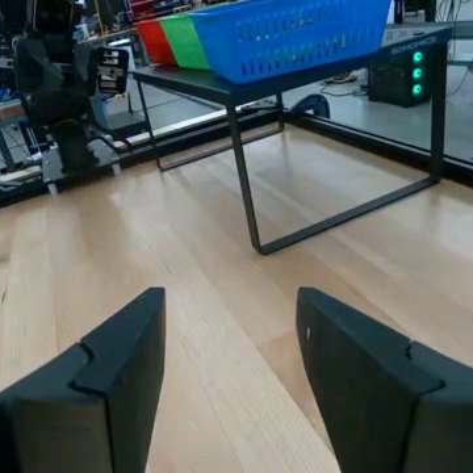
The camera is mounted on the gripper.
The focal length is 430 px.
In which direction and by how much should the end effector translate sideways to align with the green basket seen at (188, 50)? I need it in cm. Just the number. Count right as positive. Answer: -2.0
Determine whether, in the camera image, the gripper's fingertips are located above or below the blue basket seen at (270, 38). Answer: below
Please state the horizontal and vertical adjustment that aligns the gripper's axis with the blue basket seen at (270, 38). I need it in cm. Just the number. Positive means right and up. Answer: 4.6, 8.1
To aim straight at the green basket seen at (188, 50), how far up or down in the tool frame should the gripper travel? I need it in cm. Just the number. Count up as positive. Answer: 8.0
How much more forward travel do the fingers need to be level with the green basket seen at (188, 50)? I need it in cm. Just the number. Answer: 41.7
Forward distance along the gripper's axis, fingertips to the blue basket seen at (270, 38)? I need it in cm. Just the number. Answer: 26.6
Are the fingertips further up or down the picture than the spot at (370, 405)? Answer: up
